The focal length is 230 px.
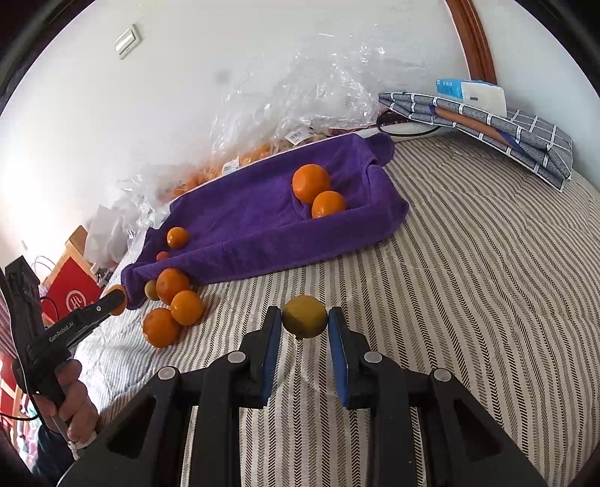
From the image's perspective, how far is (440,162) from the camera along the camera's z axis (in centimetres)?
24.2

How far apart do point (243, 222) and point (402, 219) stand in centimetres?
18.8

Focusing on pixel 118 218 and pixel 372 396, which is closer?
pixel 372 396

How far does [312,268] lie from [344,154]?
19.0 centimetres

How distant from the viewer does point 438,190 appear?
205mm

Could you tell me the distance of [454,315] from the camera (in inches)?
4.65

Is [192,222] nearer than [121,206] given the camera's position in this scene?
Yes

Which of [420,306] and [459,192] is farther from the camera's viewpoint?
[459,192]

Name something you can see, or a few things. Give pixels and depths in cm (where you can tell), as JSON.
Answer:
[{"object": "towel", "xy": [255, 217], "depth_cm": 27.9}, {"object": "red box", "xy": [71, 296]}, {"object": "folded grey checked cloth", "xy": [488, 131]}, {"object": "yellow-green citrus fruit", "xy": [305, 317], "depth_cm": 11.5}]

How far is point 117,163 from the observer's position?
50.7 centimetres

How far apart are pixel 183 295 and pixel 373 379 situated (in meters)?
0.182

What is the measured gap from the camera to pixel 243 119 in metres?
0.433

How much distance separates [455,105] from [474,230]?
193 millimetres

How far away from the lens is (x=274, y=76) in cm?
38.3

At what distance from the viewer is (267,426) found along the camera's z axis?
109 mm

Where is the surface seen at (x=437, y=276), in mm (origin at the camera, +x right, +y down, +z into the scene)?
(93, 15, 142)

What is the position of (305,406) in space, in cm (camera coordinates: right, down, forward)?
(0.1, 8.7, 11.2)

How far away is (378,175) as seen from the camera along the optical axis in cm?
19.4
